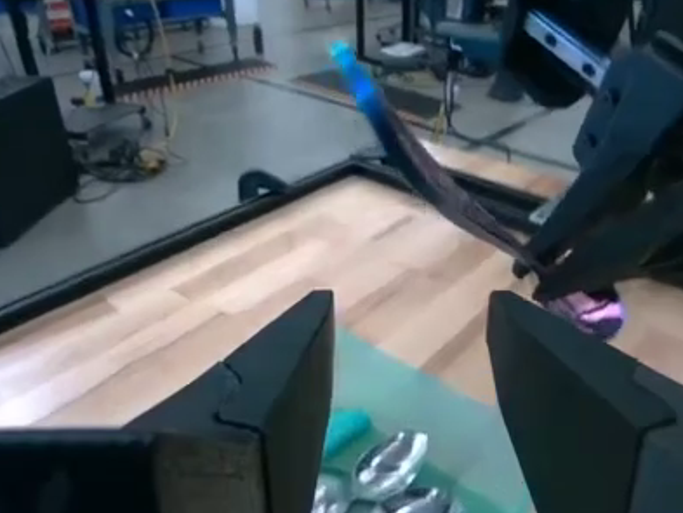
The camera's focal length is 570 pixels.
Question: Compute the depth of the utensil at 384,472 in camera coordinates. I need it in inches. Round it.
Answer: 14

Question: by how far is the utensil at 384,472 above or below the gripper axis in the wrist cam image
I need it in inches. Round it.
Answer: 9 down

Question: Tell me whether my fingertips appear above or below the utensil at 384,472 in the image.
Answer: above

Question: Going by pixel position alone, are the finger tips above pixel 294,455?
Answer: yes

